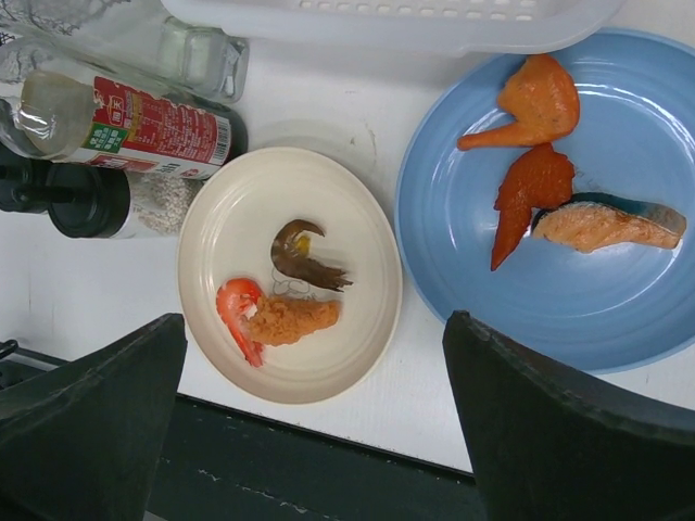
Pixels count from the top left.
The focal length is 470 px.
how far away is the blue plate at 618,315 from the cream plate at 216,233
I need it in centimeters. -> 29.9 cm
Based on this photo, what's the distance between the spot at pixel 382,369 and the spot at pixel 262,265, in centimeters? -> 12.8 cm
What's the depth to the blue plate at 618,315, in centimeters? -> 29.2 cm
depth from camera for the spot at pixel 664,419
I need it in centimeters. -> 6.8 cm
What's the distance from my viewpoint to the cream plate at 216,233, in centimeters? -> 39.4 cm
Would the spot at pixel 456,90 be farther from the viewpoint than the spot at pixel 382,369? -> No
